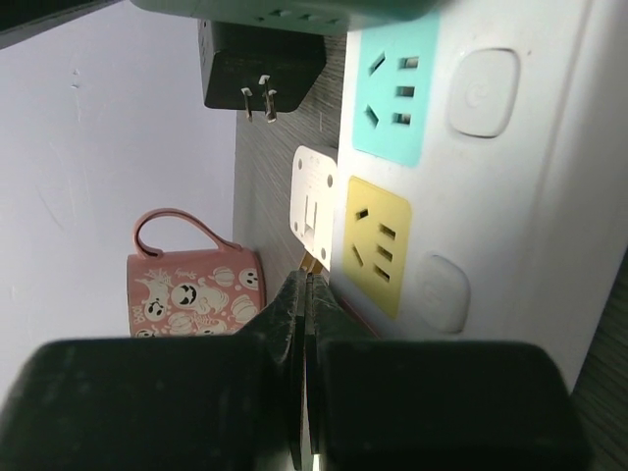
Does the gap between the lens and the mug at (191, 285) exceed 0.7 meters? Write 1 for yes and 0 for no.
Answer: 0
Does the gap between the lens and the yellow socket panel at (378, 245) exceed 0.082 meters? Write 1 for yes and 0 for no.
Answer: 1
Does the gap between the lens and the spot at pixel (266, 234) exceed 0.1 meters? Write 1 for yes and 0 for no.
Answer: 1
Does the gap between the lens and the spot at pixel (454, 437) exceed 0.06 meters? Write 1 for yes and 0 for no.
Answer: 0
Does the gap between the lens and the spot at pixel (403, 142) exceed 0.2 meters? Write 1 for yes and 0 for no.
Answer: 0
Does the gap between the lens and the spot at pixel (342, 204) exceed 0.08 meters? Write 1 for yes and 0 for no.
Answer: 1
